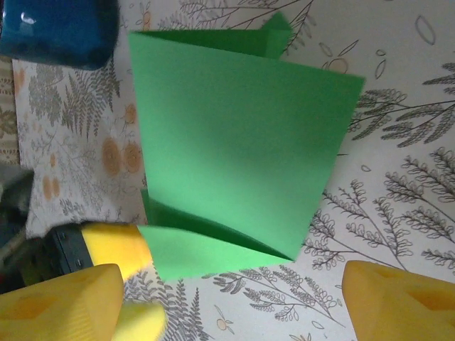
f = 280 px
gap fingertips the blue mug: 9.4 inches.
